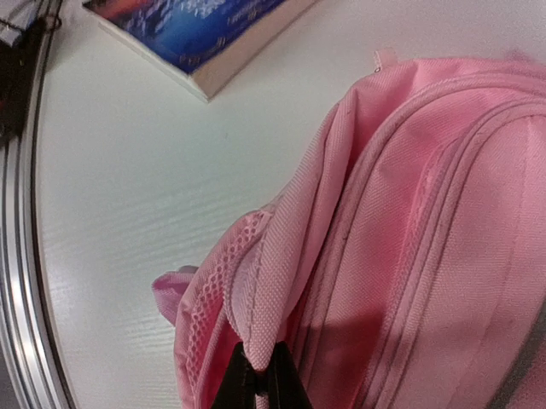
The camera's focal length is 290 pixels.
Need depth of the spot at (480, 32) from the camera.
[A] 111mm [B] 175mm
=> [B] 175mm
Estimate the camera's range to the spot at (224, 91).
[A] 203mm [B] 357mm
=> [A] 203mm
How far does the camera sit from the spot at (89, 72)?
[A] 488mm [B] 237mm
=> [B] 237mm
